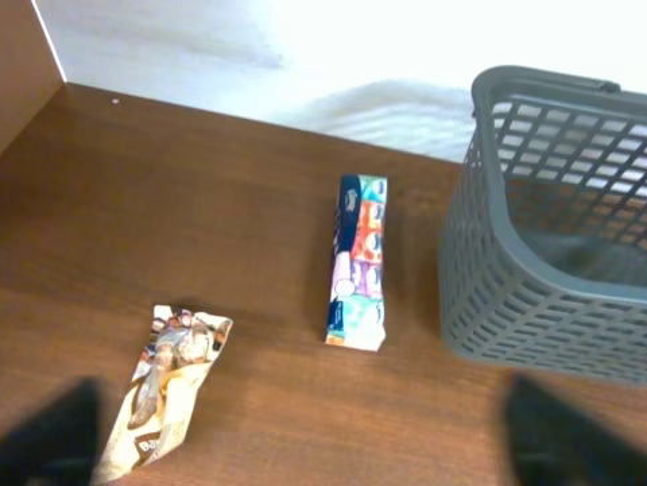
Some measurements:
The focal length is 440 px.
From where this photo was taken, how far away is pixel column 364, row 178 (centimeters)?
68.0 centimeters
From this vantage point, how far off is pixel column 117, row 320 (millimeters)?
568 millimeters
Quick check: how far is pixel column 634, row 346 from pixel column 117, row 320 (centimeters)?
60.1 centimeters
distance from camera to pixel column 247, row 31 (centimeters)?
68.0 centimeters
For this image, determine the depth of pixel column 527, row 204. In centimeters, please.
67.7 centimeters
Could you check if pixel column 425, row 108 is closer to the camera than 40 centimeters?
no
